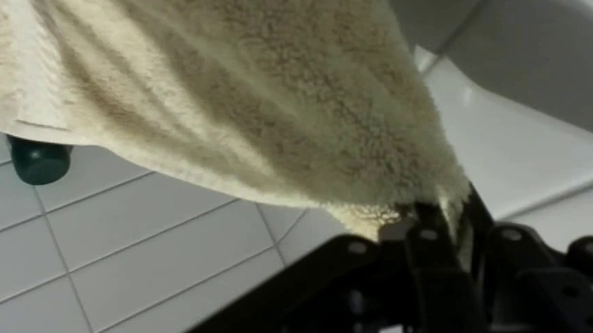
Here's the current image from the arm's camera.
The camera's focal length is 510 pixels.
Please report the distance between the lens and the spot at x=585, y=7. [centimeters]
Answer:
Somewhere near 14.2 cm.
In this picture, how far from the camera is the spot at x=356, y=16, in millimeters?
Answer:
Depth: 145 mm.
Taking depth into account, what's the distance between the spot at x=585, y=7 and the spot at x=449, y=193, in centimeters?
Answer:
Close to 6.9 cm.
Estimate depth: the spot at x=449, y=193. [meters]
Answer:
0.142 m.
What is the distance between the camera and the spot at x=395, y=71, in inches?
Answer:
It's roughly 5.7 in from the lens.
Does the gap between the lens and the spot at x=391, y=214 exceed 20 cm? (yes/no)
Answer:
No
